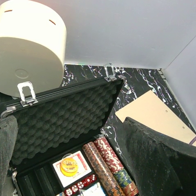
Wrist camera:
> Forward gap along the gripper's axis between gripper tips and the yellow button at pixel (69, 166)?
Around 8.1 centimeters
